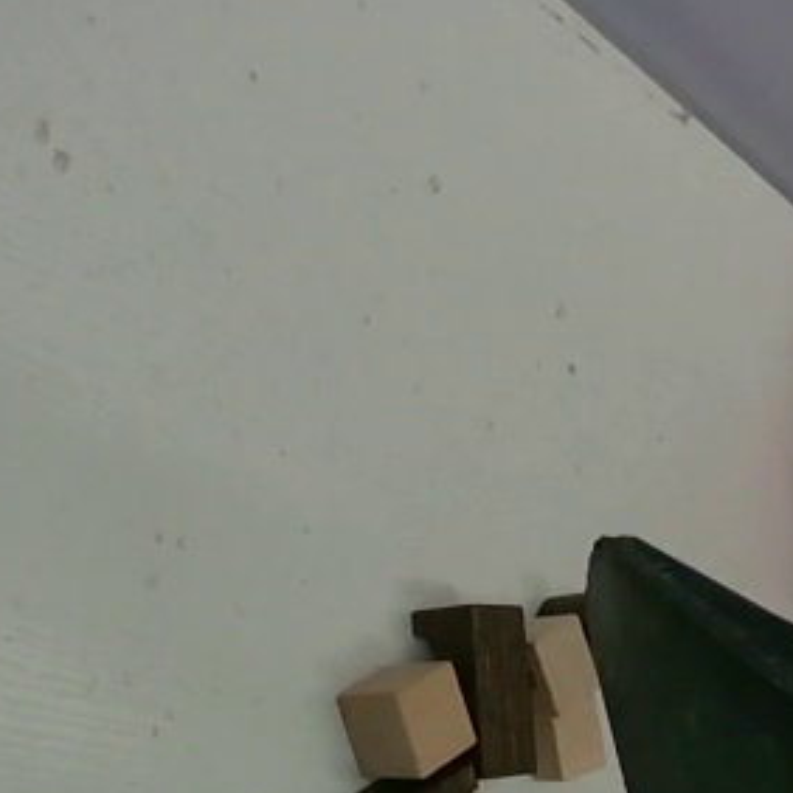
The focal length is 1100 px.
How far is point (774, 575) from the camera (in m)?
0.599
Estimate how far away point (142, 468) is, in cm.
34.8
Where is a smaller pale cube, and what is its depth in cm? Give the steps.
Pixel: (406, 715)
Endpoints: (350, 741), (464, 703)
Apparent span = sqrt((464 - 350)^2 + (741 - 703)^2) = 120 px
Actual span ≈ 4.1 cm
Depth = focal length * actual span / apparent span = 1100 * 4.1 / 120 = 37.6 cm
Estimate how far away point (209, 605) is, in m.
0.353
